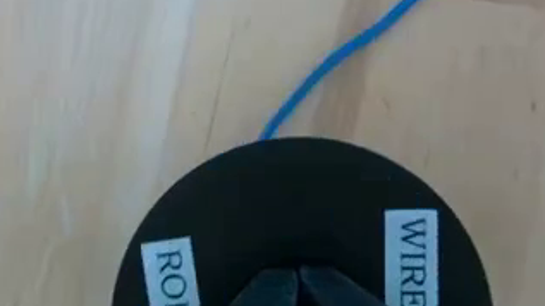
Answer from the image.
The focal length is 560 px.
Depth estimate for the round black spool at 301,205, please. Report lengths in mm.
Looks like 108 mm.
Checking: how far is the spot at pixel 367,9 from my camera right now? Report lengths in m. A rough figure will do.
It's roughly 0.14 m from the lens.
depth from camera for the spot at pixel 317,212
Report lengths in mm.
108 mm or so.
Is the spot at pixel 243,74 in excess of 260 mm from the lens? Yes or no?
No
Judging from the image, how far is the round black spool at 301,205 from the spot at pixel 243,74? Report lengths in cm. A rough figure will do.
It comes to 4 cm.
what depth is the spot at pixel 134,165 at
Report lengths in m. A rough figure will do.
Roughly 0.13 m.
